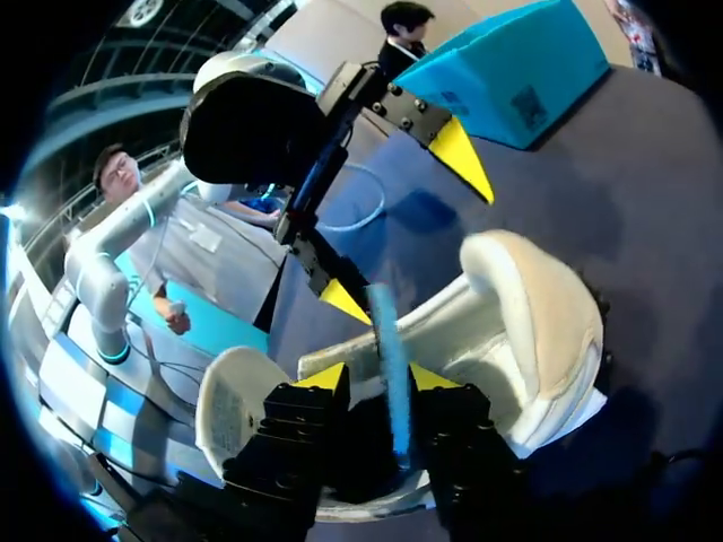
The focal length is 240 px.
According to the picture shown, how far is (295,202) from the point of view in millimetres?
151

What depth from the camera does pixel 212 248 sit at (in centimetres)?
66.7

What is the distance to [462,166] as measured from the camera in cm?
8.5

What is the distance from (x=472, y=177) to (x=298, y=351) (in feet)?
1.31

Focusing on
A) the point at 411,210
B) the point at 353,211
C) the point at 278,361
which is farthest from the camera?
the point at 353,211

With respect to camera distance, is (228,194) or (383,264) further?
(383,264)

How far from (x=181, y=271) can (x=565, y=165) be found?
38.23 inches

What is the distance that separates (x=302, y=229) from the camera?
6.10 inches

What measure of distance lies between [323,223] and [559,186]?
65.3cm

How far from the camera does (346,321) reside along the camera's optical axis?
32.9 cm

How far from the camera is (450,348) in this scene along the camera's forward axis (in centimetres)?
12.4

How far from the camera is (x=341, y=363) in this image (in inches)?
4.58

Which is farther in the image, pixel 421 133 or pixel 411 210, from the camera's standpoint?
pixel 411 210

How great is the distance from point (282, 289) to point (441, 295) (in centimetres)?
66.0

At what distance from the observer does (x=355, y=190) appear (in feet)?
2.10

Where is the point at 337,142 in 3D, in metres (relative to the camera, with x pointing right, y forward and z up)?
(-0.025, 0.130, 0.084)

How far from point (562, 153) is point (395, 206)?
27.9cm

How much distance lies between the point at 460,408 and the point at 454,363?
0.199ft

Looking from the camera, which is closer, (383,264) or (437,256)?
(437,256)

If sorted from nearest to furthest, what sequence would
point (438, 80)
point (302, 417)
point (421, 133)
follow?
1. point (302, 417)
2. point (421, 133)
3. point (438, 80)

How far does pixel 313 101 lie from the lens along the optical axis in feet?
0.36

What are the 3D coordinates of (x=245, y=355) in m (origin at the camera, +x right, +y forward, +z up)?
(-0.062, 0.095, -0.036)

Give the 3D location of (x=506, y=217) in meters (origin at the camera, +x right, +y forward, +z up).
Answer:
(0.126, 0.203, 0.059)
